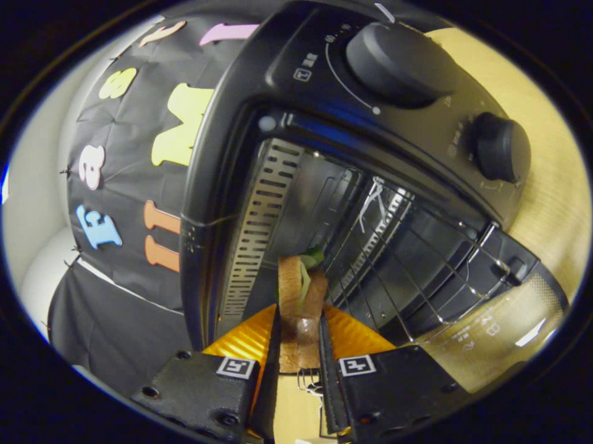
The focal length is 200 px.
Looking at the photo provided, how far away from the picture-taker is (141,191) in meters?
0.619

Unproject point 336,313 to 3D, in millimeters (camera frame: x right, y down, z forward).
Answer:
(27, 69, 119)

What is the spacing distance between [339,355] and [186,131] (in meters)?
0.718

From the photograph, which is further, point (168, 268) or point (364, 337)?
point (168, 268)

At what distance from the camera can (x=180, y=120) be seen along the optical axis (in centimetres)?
51.4

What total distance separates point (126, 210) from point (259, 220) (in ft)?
2.934

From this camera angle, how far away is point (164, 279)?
2.438 ft

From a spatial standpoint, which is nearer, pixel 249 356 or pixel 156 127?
pixel 249 356

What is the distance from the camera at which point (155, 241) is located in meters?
0.683

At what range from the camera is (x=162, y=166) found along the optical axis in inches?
22.80

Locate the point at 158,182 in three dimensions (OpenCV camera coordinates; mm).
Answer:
(-502, -172, 600)

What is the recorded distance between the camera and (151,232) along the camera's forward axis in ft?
2.205

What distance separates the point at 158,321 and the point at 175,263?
15.47 inches

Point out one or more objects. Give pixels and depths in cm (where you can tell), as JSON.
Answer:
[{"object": "sandwich", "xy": [301, 308]}, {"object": "toaster oven", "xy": [331, 154]}, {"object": "light wooden table", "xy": [547, 185]}, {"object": "wire rack", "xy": [417, 259]}, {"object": "slotted metal side wall", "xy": [260, 228], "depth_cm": 13.7}]

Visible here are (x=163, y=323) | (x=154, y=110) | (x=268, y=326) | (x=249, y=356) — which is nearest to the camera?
(x=249, y=356)

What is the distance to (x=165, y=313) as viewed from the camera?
736mm

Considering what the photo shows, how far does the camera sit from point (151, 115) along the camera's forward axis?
1.674ft

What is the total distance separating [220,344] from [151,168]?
0.776 m
